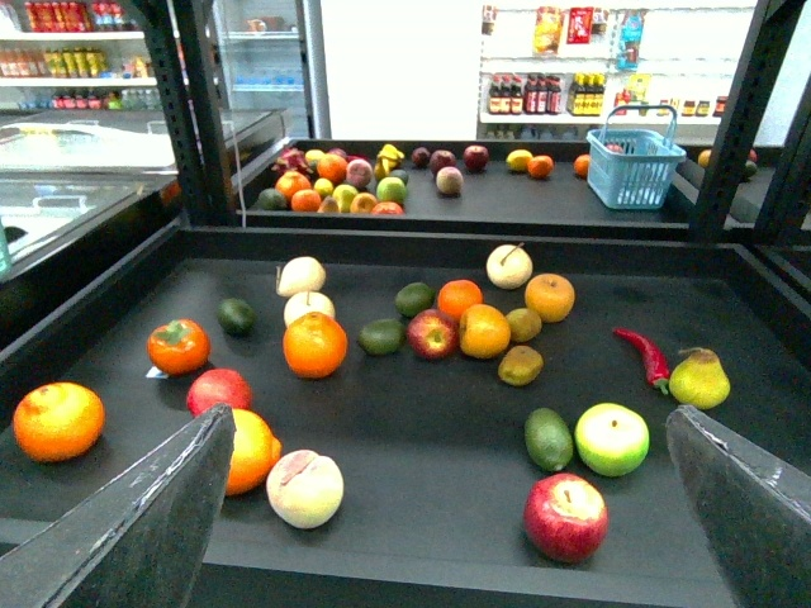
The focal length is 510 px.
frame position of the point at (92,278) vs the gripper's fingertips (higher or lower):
higher
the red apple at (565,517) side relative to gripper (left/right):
right
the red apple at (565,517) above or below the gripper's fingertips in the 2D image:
below
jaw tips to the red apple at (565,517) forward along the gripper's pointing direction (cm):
23.6
